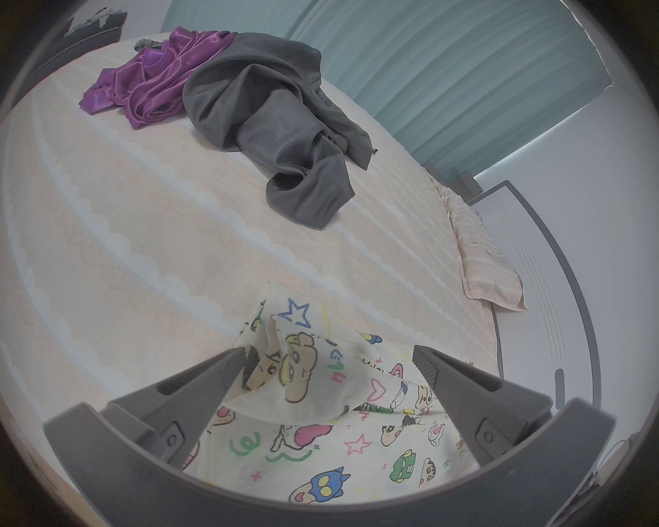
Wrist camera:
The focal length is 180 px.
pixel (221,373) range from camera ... 6 centimetres
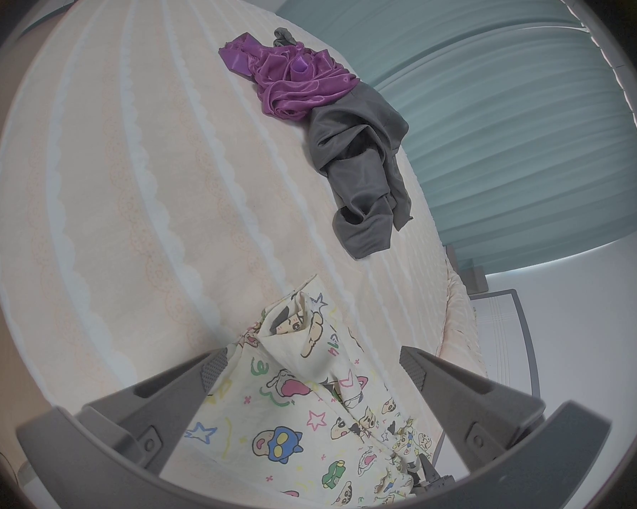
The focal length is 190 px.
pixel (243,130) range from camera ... 19 centimetres
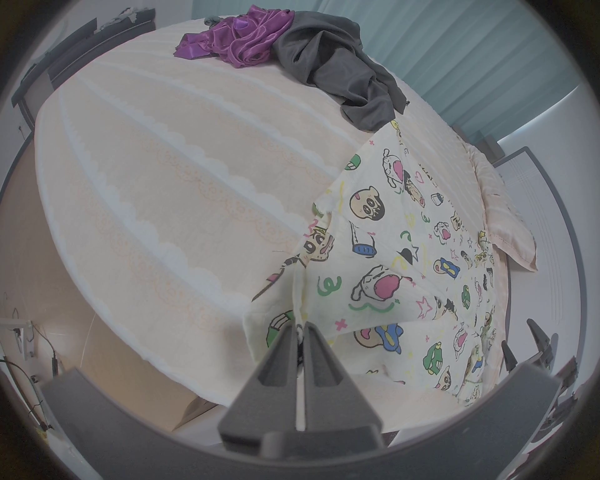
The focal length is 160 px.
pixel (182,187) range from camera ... 11 centimetres
